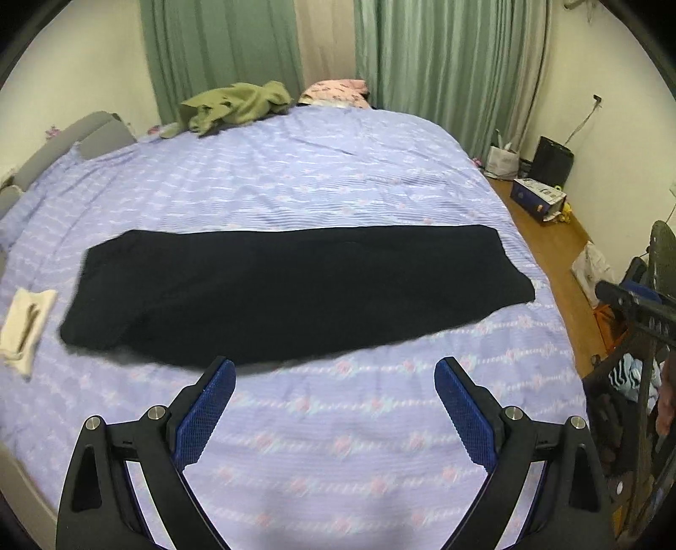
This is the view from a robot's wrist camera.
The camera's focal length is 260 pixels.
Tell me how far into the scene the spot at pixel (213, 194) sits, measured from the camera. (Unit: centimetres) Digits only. 54.5
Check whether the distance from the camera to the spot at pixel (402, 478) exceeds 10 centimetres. Yes
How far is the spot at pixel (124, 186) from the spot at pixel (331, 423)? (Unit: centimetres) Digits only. 102.2
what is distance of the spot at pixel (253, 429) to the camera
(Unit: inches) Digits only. 10.2
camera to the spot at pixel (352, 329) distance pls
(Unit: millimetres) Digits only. 344
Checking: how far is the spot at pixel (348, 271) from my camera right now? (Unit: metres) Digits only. 0.395
